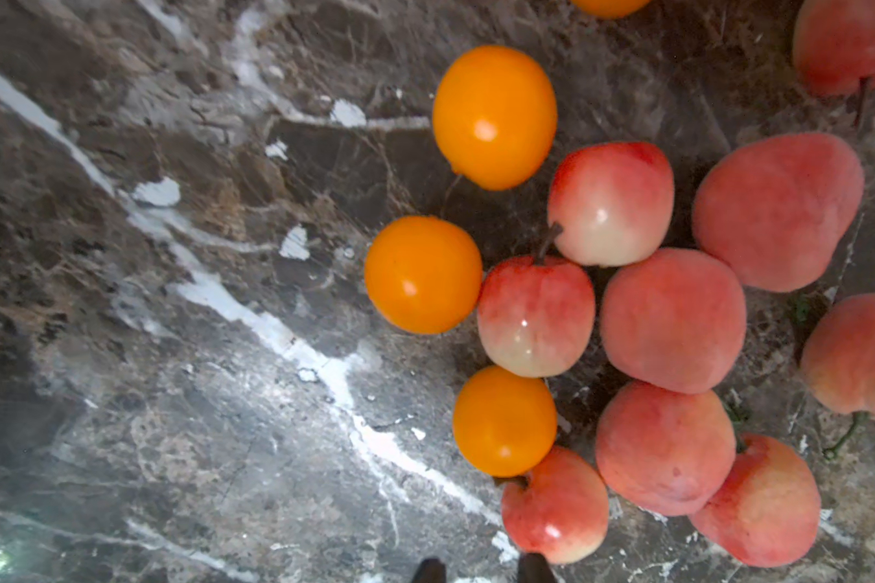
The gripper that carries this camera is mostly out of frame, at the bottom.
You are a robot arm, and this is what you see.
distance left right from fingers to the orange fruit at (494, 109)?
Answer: Maybe 0.002 m to the right.
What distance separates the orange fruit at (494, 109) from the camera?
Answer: About 0.106 m from the camera.
